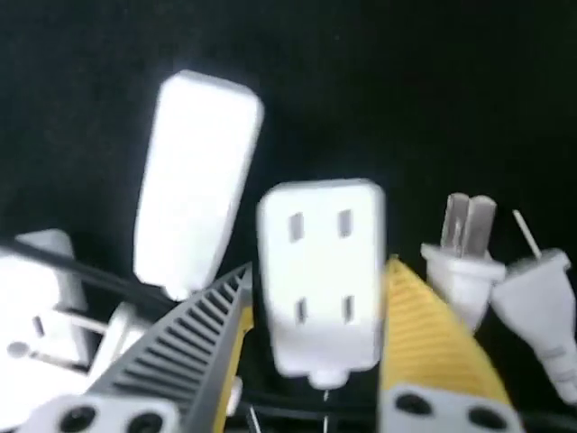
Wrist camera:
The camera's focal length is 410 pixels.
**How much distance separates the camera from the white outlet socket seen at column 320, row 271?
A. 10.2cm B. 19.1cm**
A

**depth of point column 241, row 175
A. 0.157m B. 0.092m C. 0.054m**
B

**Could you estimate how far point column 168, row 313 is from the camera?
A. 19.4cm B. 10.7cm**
B

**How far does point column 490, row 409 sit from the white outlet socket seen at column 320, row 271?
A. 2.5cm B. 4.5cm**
B

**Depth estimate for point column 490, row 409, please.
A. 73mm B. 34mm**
A

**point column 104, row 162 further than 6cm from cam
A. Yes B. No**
A

